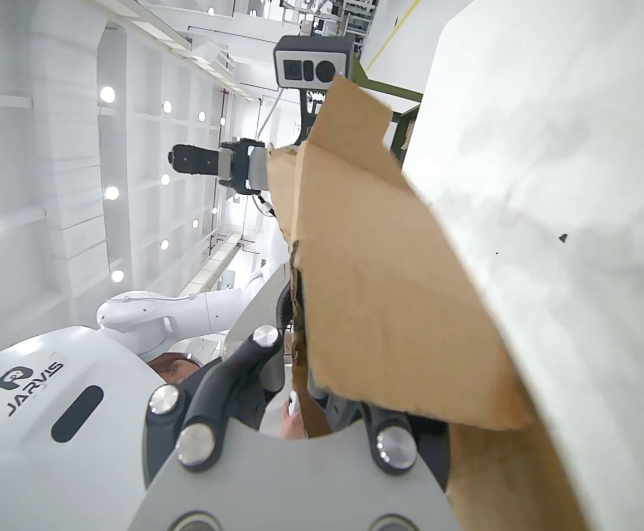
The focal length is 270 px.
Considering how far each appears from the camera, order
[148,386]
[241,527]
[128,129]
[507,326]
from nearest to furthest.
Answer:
1. [241,527]
2. [507,326]
3. [148,386]
4. [128,129]

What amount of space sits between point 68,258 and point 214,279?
110.57 inches

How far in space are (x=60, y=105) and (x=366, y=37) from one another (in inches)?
185.97

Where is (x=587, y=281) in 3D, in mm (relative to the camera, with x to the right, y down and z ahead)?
(211, 13, 205)

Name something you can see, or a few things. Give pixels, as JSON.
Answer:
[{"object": "carton", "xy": [382, 269]}]

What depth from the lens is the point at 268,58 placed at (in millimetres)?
4219

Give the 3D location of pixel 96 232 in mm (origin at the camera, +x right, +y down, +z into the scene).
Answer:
(-3463, -517, 3770)

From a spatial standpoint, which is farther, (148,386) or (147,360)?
(147,360)

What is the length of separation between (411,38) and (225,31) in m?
3.279

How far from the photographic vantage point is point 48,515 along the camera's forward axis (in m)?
0.208

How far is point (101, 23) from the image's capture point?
3186 millimetres

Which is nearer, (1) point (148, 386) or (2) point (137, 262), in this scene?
(1) point (148, 386)

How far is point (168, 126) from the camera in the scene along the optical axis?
4.681 metres

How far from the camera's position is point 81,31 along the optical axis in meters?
2.966

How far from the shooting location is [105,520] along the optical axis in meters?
0.237

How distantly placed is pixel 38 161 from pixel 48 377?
4.580m

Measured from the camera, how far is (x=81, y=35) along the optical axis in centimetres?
299.4

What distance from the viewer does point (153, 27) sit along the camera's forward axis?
3.371 m
